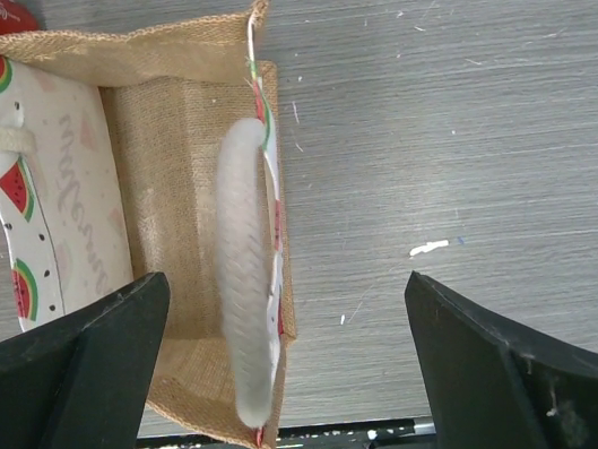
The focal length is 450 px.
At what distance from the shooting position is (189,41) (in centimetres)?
20.5

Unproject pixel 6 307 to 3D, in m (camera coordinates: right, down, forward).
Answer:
(-0.245, 0.069, 0.364)

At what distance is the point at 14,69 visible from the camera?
20.9 cm

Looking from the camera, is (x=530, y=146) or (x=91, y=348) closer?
(x=91, y=348)

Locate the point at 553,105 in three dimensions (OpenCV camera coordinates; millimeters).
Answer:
(194, -91, 341)

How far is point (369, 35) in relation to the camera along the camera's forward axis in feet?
1.09

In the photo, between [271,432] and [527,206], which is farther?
[527,206]

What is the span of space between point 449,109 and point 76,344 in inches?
12.58

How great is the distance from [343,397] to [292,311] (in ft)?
0.30

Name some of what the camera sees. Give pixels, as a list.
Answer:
- bag handle [244,272]

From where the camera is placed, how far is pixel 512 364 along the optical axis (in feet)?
0.26

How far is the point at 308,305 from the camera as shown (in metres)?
0.37

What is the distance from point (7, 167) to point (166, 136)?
0.480 ft

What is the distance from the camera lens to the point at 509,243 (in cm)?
35.8

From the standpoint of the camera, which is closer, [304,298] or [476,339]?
[476,339]

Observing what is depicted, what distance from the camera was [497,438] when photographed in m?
0.08

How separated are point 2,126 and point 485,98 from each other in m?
0.32

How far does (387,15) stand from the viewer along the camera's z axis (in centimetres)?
32.9
